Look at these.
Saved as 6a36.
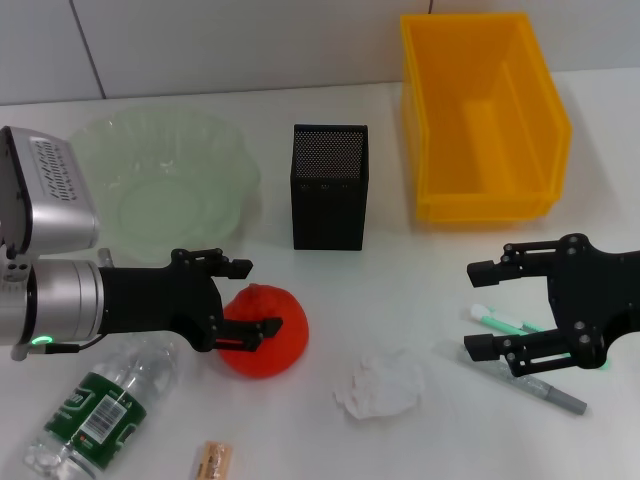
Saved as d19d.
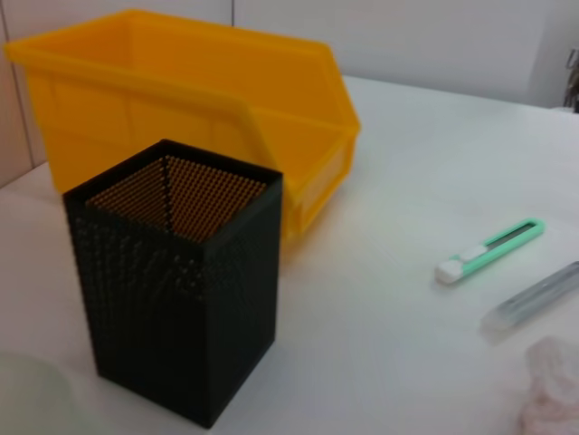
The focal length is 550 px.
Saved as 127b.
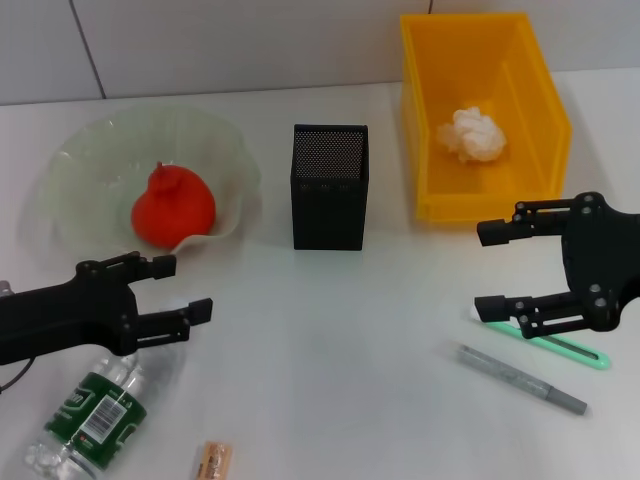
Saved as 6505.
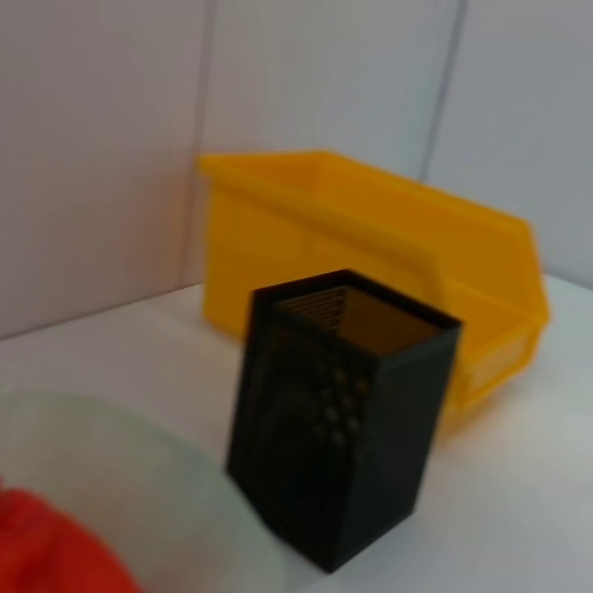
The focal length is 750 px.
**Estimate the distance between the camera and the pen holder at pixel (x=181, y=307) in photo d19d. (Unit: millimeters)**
231 millimetres

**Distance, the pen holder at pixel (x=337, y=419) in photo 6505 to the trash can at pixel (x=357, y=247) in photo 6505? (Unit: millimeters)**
152 millimetres

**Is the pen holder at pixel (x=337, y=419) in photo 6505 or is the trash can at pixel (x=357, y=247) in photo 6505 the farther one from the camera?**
The trash can

